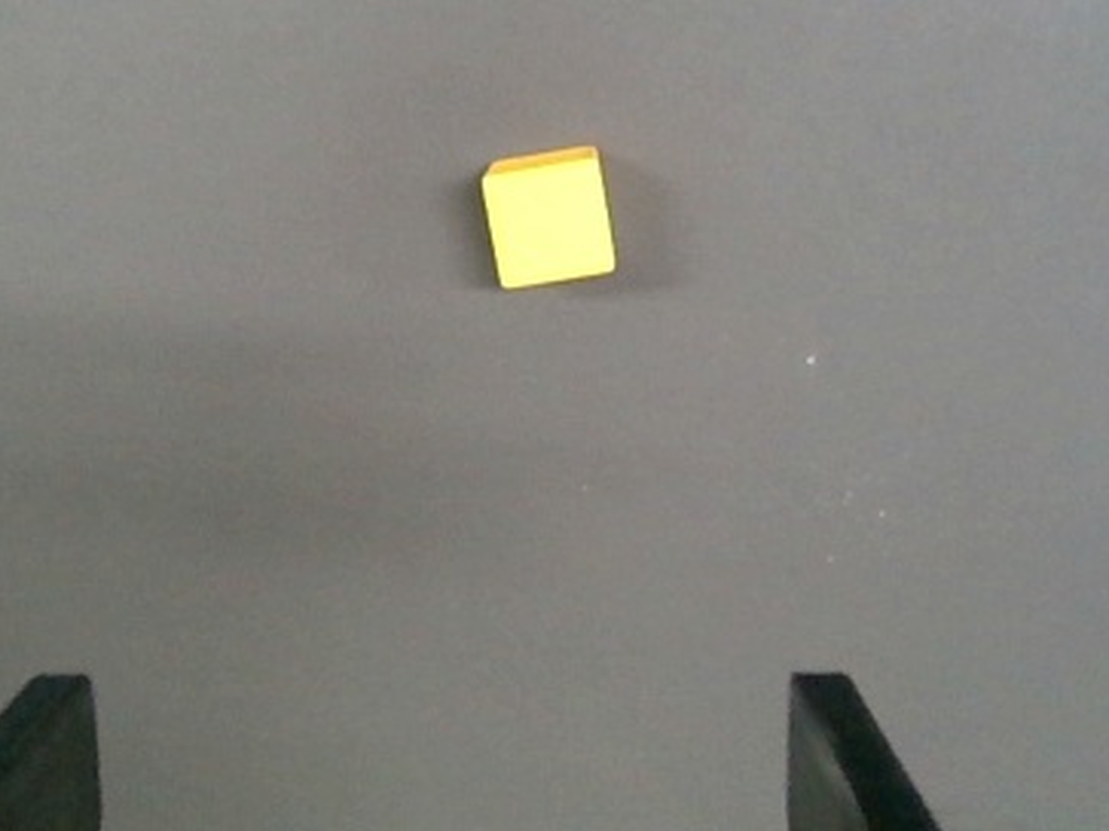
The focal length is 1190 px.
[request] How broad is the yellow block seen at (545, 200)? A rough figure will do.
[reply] About 2 inches.
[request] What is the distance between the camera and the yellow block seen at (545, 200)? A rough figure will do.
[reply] About 20 inches.
